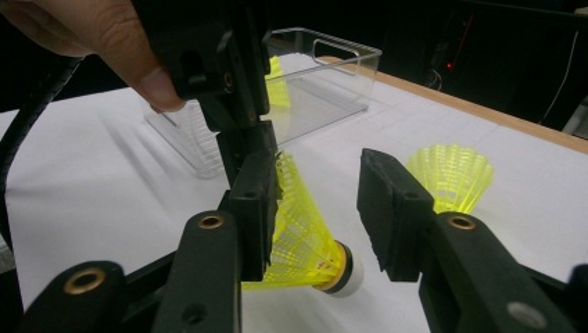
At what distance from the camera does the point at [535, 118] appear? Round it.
1.4 m.

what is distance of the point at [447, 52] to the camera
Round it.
1.7 m.

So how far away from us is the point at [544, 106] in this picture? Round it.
1.3 m.

